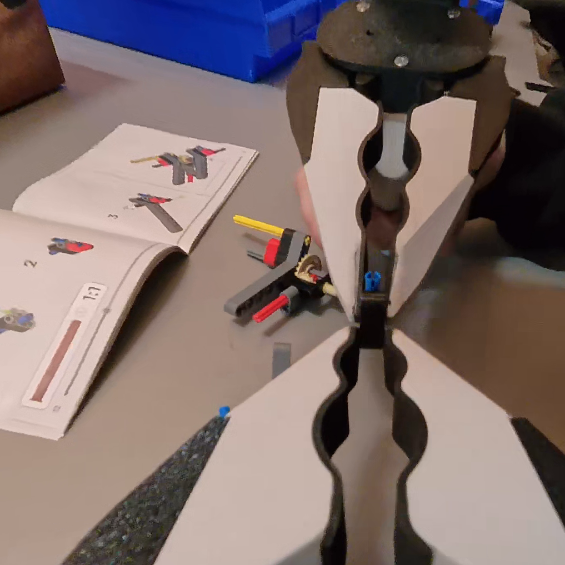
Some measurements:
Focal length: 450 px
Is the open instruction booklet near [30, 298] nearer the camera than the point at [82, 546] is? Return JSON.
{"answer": false}
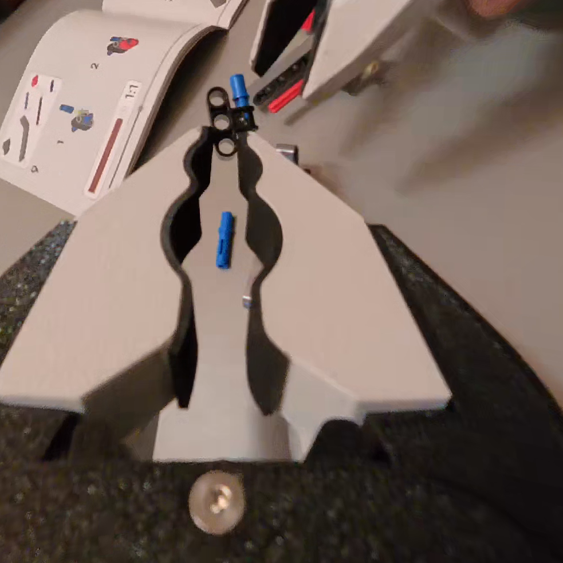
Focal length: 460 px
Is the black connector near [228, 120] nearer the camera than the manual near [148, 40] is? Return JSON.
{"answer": true}
